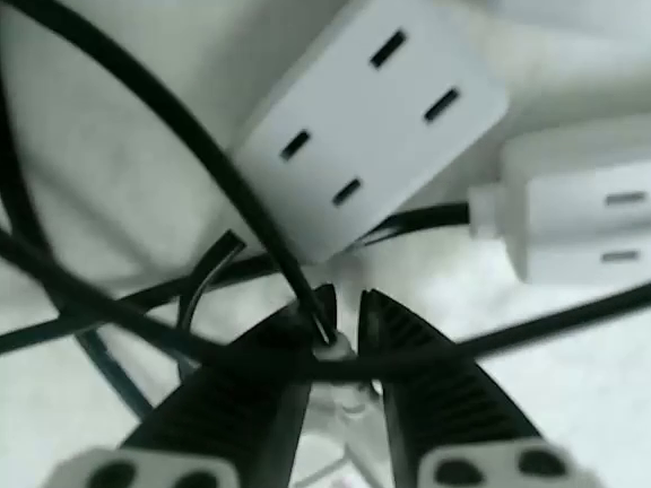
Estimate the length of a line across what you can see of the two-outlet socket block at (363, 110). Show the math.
Physical span ≈ 4.7 cm
Endpoints: (261, 200), (458, 29)
Span in the image = √((458 − 261)² + (200 − 29)²) = 261 px
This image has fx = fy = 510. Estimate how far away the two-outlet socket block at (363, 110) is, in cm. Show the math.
Depth = focal length × physical span ÷ span in the image = 510 × 4.7 ÷ 261 = 9.2 cm
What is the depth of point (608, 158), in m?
0.097
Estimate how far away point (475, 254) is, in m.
0.128
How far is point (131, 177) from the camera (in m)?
0.121
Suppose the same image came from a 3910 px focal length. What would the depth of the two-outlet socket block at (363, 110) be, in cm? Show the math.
Depth = focal length × physical span ÷ span in the image = 3910 × 4.7 ÷ 261 = 70.4 cm
